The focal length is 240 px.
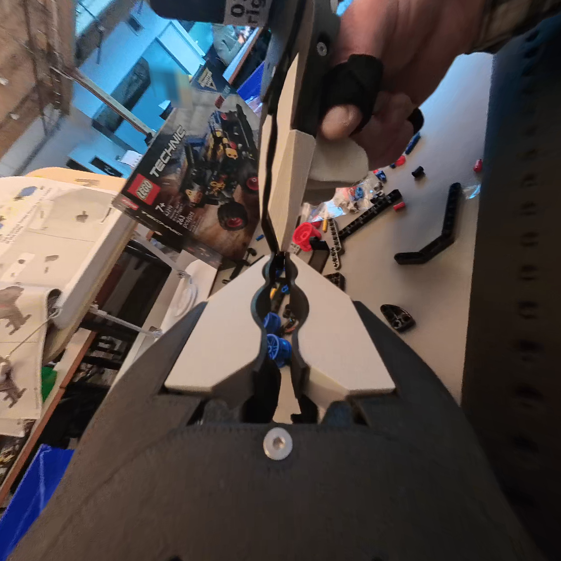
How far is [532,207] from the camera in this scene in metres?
0.140

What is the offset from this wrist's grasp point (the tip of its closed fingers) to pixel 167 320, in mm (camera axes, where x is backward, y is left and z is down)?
(-347, 239, 100)

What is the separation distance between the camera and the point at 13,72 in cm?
414.5

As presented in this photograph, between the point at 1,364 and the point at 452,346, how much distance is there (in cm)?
45.9

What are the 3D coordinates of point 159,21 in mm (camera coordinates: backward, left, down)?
(-4804, 2478, -5286)

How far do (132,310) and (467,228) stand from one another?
1545 mm

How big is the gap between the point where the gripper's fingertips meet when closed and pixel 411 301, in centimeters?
11.0

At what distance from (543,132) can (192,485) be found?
0.841ft

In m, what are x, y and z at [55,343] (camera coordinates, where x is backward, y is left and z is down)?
(-0.301, 0.288, 0.080)

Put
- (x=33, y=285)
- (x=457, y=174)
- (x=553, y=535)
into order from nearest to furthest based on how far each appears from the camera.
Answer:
(x=553, y=535)
(x=457, y=174)
(x=33, y=285)

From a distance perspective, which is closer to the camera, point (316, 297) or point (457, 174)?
point (316, 297)

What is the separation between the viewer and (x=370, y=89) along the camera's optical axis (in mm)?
120

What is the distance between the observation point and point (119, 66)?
4989 mm

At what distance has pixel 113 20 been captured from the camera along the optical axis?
4.662 m

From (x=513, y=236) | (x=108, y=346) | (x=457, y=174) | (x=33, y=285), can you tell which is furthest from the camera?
(x=108, y=346)

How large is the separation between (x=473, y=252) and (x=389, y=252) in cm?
6.0

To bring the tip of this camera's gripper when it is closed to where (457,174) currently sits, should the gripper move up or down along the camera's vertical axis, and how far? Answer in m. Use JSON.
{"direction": "up", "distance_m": 0.077}

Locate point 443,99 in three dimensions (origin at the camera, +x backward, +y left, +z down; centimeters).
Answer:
(-25.3, -17.6, -19.5)

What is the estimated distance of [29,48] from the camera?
410.0cm

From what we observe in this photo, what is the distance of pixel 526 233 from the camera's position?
0.136m

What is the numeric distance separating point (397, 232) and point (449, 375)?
5.00 inches

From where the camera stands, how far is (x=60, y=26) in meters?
4.058

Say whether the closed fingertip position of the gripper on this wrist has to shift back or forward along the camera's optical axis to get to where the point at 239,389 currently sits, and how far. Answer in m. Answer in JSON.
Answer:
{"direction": "back", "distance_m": 0.084}

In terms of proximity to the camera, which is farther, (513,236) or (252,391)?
(513,236)

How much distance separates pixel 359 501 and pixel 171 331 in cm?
6.9

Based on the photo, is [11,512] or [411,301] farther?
[11,512]

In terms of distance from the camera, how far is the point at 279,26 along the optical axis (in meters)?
0.146
